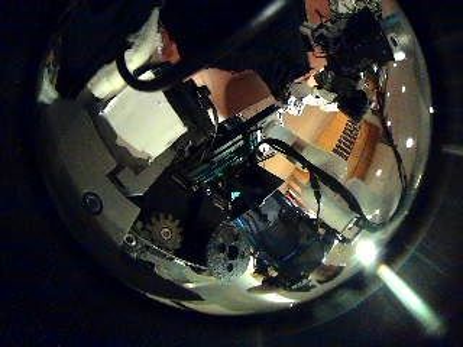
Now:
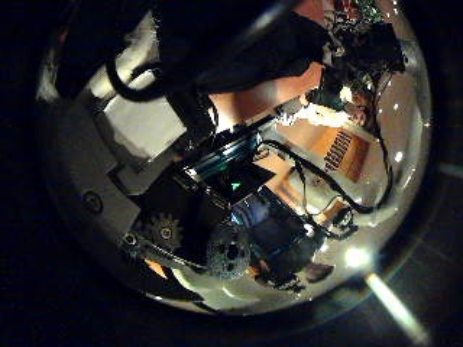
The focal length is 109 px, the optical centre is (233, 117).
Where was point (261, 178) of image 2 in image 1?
[265, 186]
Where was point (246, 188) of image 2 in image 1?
[247, 200]
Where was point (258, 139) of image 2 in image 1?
[259, 137]
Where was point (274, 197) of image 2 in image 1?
[284, 199]
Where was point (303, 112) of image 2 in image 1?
[310, 98]
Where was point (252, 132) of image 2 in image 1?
[251, 129]
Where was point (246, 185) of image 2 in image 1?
[247, 196]
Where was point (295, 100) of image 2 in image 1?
[303, 83]
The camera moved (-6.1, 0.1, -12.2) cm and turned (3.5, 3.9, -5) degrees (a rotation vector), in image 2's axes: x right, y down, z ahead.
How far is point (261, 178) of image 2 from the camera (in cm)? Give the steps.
In image 1: (265, 186)
Lens distortion: too large to triangulate
Estimated depth ≈ 47.5 cm
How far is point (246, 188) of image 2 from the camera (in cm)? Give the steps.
In image 1: (247, 200)
Lens distortion: too large to triangulate
Estimated depth ≈ 44.6 cm
